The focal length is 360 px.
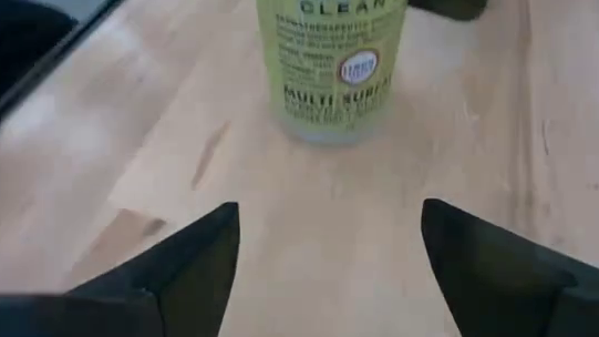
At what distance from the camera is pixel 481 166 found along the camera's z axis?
189 mm

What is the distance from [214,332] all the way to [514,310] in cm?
6.4

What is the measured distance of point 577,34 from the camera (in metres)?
0.24

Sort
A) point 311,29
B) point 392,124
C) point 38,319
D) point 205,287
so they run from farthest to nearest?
point 392,124
point 311,29
point 205,287
point 38,319

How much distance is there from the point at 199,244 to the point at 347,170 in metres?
0.13

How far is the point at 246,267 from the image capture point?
0.550 ft

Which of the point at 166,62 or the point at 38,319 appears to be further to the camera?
the point at 166,62

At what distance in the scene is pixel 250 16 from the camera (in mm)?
276

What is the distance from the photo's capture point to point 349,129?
19.2cm

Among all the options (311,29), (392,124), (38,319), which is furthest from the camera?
(392,124)

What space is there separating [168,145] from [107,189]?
0.04 metres

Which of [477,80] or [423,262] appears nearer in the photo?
[423,262]

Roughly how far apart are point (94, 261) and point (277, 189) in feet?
0.31

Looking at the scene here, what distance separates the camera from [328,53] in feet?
0.50

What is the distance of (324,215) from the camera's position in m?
0.18

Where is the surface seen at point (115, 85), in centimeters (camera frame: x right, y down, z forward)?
(-12.3, -5.5, 23.9)

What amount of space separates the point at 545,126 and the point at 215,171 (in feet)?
0.61

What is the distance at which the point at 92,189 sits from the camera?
19.4 centimetres

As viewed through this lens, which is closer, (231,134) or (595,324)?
(595,324)

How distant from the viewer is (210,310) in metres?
0.08

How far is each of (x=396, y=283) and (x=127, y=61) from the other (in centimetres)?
22.8

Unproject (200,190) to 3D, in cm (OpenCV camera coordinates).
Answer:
(-5.2, 1.1, 19.1)

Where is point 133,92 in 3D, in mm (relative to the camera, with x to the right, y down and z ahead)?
(-109, -50, 234)
